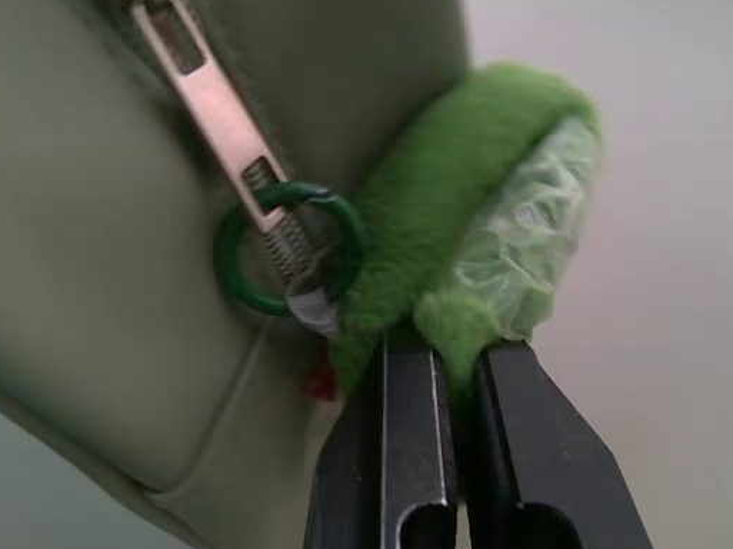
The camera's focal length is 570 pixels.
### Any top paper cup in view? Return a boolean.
False

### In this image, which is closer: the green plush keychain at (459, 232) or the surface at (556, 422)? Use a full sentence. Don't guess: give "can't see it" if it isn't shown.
Of the green plush keychain at (459, 232) and the surface at (556, 422), the camera is closer to the surface at (556, 422).

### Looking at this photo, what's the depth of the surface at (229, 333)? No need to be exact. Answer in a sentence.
The distance from the camera to the surface at (229, 333) comes out to 86 mm.

